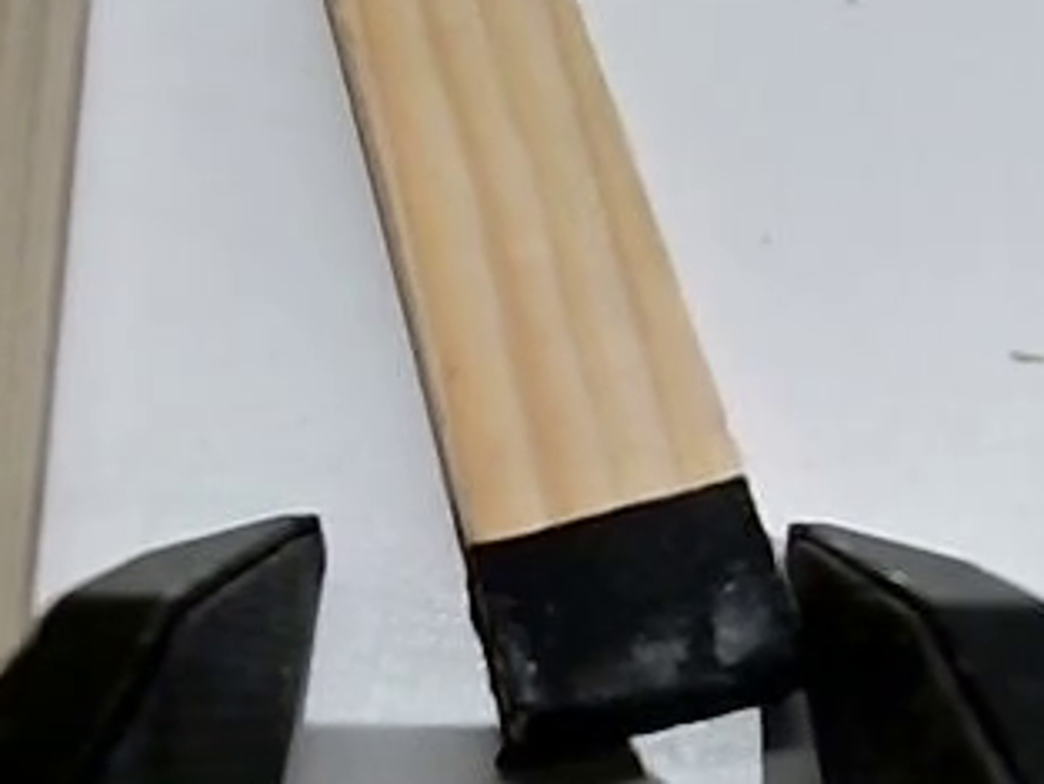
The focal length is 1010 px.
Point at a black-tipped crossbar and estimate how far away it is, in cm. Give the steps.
Location: (505, 168)
Edge pixels: (378, 209), (628, 148)
Size in pixels = sqrt((628 - 378)**2 + (209 - 148)**2) = 257 px
Real size ~ 2.8 cm
Depth = focal length * real size / size in pixels = 1010 * 2.8 / 257 = 11.0 cm
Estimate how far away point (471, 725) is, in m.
0.102
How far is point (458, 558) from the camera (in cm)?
11.3
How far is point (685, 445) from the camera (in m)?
0.099
